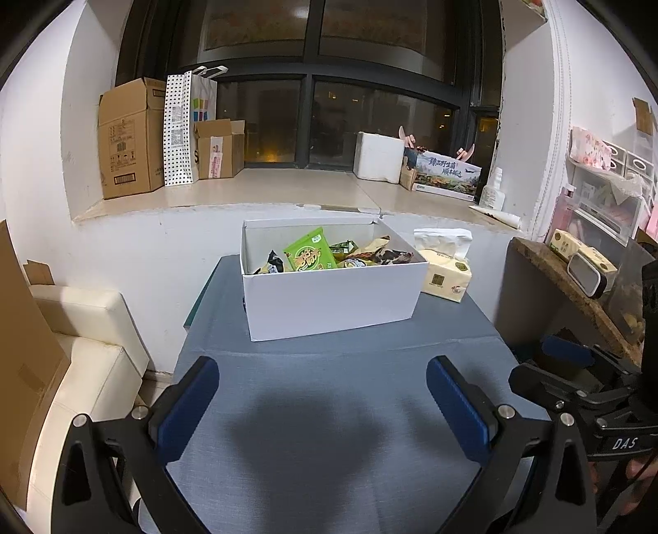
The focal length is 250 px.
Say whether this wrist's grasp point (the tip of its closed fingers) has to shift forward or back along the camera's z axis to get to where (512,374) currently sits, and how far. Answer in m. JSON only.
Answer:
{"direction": "back", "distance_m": 0.019}

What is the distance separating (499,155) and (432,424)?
0.960 m

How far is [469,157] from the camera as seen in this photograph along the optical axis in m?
0.791

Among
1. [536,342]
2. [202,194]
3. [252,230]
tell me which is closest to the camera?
[252,230]

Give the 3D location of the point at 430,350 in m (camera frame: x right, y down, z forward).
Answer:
(0.175, 0.109, 0.382)

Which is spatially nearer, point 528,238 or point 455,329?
point 455,329

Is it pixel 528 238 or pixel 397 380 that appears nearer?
pixel 397 380

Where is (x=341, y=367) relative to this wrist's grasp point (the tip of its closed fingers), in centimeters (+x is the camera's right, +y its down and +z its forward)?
(2.4, 8.2, 21.5)

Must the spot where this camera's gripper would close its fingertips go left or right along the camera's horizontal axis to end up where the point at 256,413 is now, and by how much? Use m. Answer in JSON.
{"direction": "left", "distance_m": 0.083}

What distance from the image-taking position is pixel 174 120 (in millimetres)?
571

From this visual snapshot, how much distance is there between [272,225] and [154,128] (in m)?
0.567

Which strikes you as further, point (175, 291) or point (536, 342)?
point (536, 342)

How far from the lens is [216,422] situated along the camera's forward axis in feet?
0.825

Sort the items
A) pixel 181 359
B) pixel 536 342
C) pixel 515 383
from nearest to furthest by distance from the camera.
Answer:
pixel 515 383, pixel 181 359, pixel 536 342

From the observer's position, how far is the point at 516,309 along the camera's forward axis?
82.5 centimetres

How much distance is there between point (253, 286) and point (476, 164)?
3.466 feet

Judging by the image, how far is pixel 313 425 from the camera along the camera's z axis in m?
0.268

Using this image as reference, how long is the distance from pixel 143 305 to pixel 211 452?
63.0 centimetres

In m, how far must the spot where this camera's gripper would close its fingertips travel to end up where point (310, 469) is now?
0.188

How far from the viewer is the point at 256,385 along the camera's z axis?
0.306 metres

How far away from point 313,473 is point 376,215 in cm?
53.1

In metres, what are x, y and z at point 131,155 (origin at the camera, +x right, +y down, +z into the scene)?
(-0.606, -0.405, 0.543)

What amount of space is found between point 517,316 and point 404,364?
0.879 meters

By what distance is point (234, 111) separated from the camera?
2.720 ft

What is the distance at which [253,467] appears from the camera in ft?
0.698

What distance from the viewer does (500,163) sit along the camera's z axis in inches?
27.78

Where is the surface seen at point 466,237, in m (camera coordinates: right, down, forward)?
(0.294, -0.098, 0.460)
